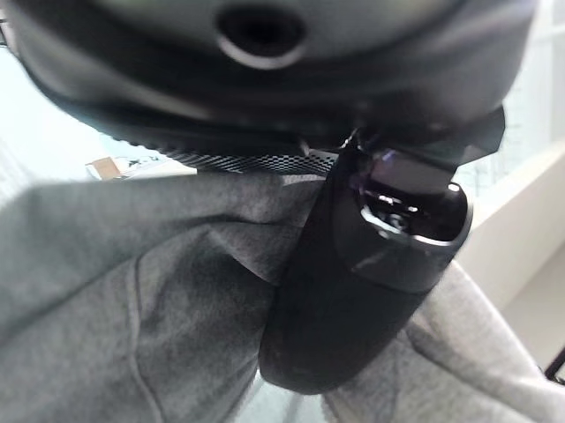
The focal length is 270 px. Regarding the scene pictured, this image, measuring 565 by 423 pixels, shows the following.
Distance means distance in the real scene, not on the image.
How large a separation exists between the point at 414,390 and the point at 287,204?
6.5cm

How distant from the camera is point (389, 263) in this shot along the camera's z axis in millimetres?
66

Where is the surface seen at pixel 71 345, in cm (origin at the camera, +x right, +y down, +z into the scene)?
(-5.3, 2.9, 6.3)

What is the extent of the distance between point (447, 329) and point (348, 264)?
0.041 meters

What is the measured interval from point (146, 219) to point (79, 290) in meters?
0.023

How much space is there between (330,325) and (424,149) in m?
0.052

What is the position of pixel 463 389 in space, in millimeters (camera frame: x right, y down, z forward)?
(49, 48, 77)

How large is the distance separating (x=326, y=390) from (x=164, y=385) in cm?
4.6

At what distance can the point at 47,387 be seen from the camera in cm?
5.9

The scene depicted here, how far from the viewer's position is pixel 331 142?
0.066m

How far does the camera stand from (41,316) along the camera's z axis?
6.3 cm

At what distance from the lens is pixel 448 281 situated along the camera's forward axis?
0.087 m

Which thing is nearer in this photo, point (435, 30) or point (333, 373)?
point (435, 30)

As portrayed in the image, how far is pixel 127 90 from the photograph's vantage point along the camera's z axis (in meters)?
0.052

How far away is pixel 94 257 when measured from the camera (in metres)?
0.069

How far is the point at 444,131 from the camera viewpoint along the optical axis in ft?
0.202

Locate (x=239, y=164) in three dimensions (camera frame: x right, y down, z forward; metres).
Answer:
(-0.015, -0.016, 0.075)

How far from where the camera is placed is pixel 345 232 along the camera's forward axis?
69 millimetres

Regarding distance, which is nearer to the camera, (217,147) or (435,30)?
(435,30)

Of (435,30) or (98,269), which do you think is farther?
(98,269)

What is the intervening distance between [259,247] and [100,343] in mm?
45
